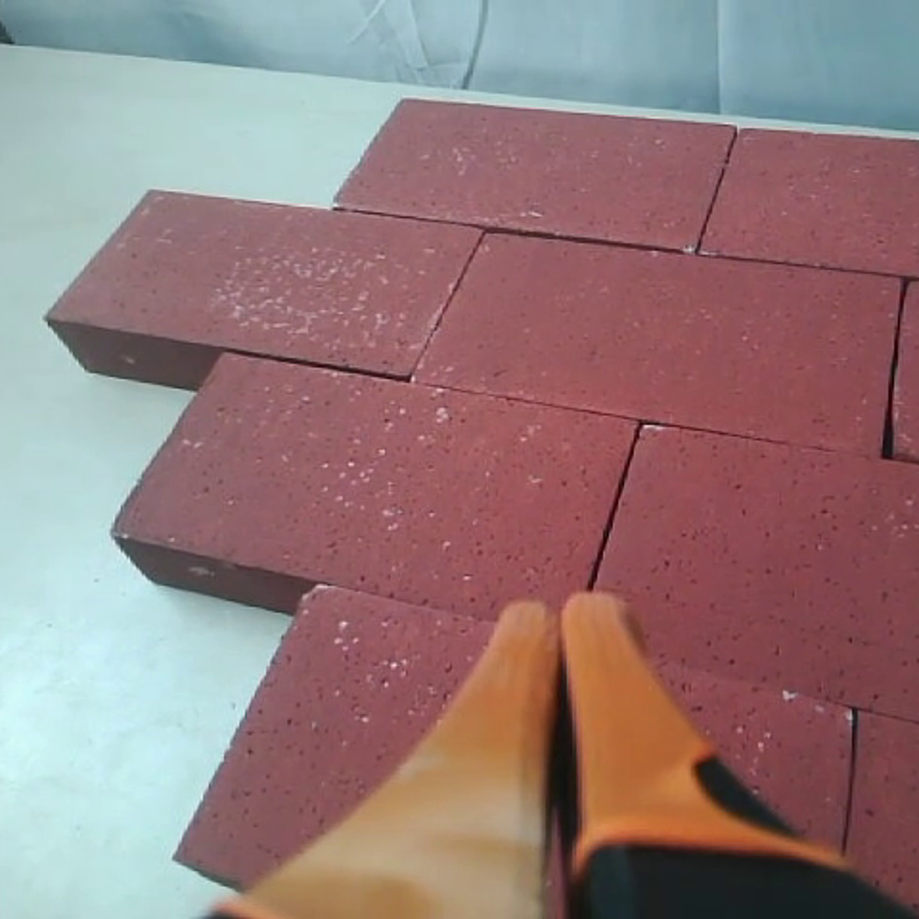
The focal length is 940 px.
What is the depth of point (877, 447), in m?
0.433
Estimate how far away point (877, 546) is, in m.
0.402
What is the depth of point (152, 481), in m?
0.473
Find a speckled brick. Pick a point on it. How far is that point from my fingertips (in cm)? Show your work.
Where the fingertips would meet: at (565, 670), depth ~ 12.0 cm
Speckled brick: at (561, 173), depth ~ 58.4 cm
Ahead = object depth - fingertip depth = 58.4 - 12.0 = 46.4 cm
Right of the fingertips ~ -0.4 cm
Down from the fingertips ~ -18.4 cm
Distance = sqrt(ahead**2 + right**2 + down**2) = sqrt(46.4**2 + (-0.4)**2 + (-18.4)**2) = 49.9 cm
